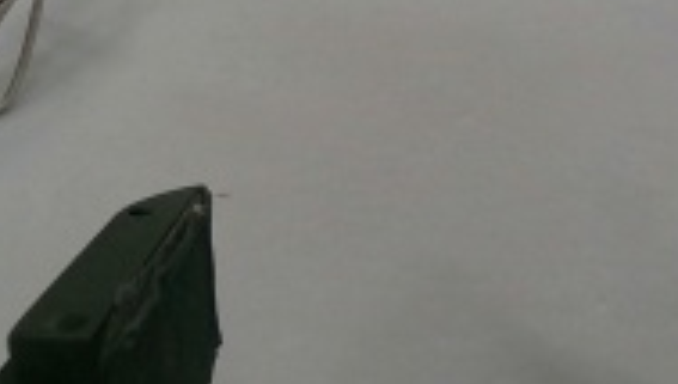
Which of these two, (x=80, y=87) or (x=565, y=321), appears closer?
(x=565, y=321)

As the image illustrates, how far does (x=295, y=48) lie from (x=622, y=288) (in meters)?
0.082

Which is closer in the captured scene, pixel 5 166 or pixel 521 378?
pixel 521 378

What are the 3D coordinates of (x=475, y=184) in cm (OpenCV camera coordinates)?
(2.6, -0.1, 14.6)

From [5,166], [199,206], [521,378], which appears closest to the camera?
[199,206]

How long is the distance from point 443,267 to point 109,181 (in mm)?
66

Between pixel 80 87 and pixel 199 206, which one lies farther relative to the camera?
pixel 80 87

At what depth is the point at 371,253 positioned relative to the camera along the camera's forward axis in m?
0.141

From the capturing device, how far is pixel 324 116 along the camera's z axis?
0.157 m

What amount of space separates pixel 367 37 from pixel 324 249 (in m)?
0.051

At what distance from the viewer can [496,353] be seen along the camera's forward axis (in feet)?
0.425

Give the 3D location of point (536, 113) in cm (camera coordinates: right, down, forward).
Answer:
(4.0, -1.6, 15.4)

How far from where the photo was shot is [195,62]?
16.7 cm

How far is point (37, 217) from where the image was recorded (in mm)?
150

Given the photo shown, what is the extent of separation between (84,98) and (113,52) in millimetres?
13

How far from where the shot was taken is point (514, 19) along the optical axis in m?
0.167

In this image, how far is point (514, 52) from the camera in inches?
6.39

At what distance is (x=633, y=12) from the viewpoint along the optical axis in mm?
166

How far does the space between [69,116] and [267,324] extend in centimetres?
6.2

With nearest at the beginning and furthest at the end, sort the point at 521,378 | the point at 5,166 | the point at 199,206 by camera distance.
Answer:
the point at 199,206 < the point at 521,378 < the point at 5,166

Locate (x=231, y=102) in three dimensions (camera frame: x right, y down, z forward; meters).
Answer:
(-0.022, -0.018, 0.161)

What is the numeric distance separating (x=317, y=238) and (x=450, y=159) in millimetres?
30

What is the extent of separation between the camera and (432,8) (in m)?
0.170
